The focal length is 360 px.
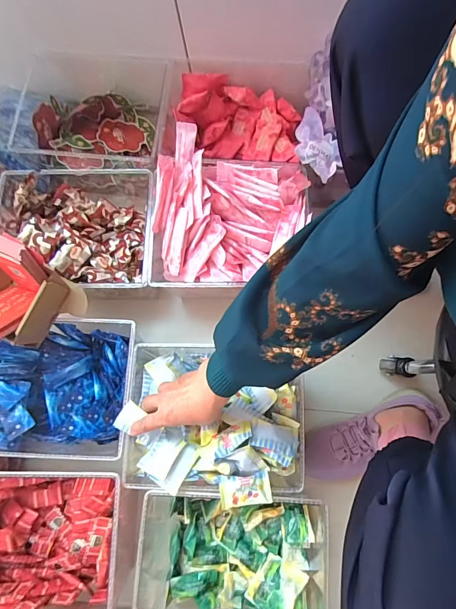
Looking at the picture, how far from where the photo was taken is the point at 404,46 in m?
0.34

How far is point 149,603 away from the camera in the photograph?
1.784 feet

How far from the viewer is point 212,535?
1.864 feet

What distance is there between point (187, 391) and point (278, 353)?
6.65 inches

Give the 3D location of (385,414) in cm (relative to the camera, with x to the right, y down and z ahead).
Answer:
(24.6, 17.3, 53.6)

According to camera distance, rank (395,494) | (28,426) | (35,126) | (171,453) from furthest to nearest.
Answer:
(35,126), (28,426), (171,453), (395,494)

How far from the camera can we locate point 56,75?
2.463 ft

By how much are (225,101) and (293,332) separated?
0.56 m

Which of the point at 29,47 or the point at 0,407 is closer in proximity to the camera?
the point at 0,407

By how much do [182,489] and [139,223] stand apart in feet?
1.53

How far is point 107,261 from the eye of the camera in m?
0.66

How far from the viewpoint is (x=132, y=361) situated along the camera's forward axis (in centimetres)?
53.6

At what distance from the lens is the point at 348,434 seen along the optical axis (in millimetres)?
556

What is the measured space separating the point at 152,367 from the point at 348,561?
36.7cm

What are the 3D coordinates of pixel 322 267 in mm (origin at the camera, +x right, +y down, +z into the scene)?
(74, -28, 277)

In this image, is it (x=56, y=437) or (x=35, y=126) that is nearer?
(x=56, y=437)

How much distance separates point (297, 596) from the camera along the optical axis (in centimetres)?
48.5

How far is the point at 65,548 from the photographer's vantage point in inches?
21.58

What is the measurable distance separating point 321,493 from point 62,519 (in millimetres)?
422

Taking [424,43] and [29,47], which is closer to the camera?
[424,43]

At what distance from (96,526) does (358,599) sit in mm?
450

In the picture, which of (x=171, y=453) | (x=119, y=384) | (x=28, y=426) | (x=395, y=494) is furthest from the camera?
(x=119, y=384)

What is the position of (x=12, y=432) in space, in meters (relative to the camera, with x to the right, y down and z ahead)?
(-0.307, 0.186, 0.531)
